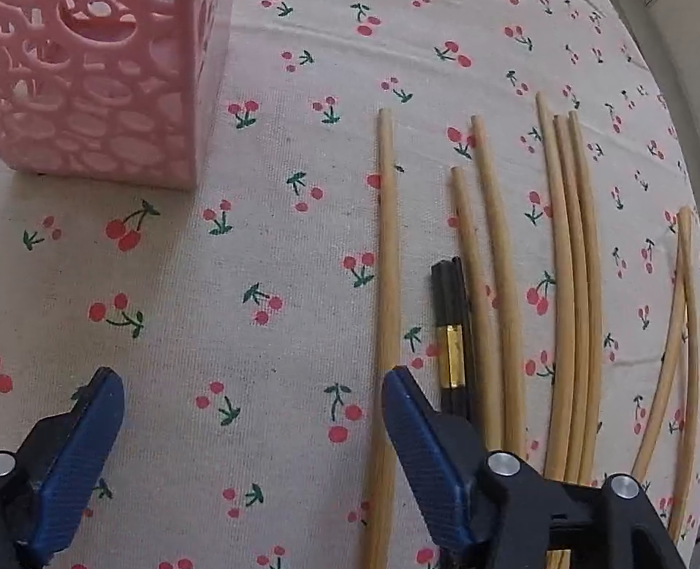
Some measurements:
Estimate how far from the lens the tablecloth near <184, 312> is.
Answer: Estimated at 5.3 inches.
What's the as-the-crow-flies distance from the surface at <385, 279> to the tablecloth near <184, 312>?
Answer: 2.7 inches or so.
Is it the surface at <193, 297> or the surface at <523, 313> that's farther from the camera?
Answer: The surface at <523, 313> is the more distant one.
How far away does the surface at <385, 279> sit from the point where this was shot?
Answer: Somewhere near 6.2 inches.
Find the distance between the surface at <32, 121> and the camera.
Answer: I'd say 3.7 inches.
